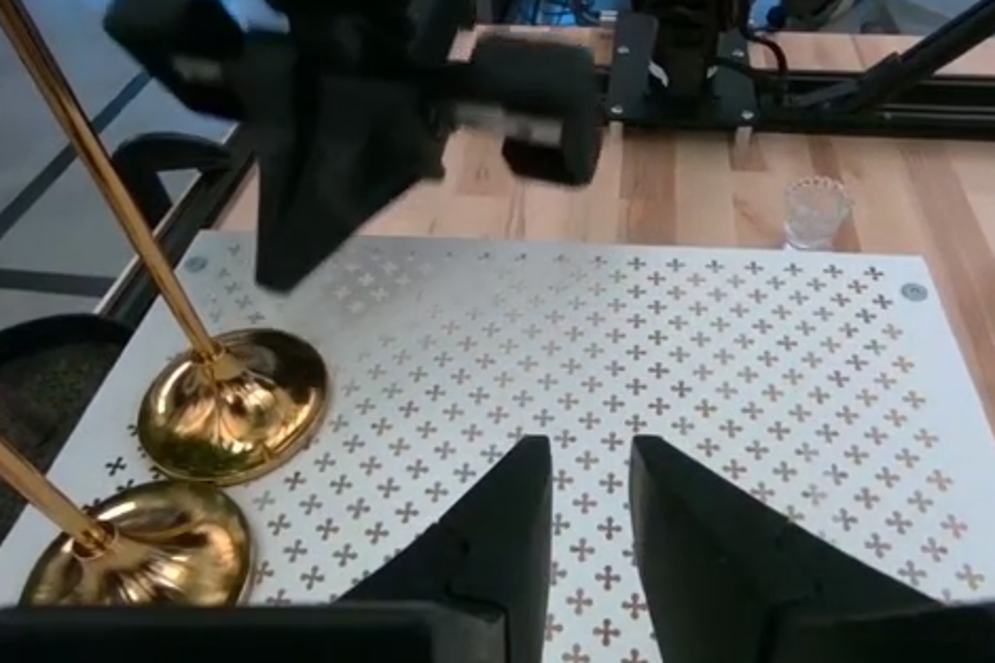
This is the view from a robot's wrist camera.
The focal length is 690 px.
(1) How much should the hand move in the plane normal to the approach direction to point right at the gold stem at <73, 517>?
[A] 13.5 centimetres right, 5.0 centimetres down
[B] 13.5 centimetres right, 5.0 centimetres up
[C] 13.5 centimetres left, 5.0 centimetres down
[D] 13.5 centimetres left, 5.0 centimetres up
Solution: [C] 13.5 centimetres left, 5.0 centimetres down
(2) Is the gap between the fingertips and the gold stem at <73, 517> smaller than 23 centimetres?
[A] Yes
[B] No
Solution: [A] Yes
